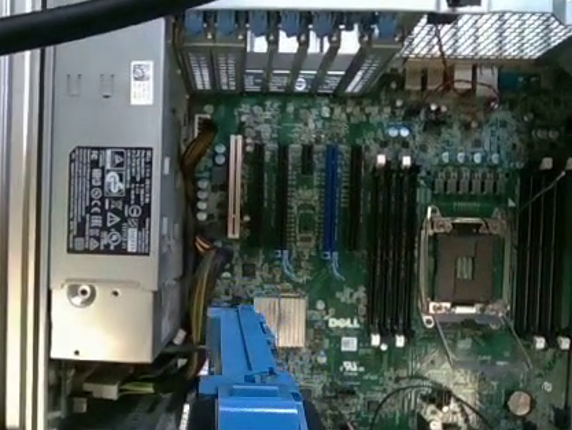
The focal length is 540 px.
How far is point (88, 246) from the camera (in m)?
0.324
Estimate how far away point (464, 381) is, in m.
0.463
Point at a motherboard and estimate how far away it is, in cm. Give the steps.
Location: (390, 206)
Opposite edges: (384, 82), (390, 429)
Size in pixels = √((390 - 384)² + (429 - 82)²) = 347 px
Real size ≈ 29.9 cm
Distance from the camera = focal length × real size / size in pixels = 540 × 29.9 / 347 = 46.5 cm
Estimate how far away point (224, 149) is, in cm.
46.1
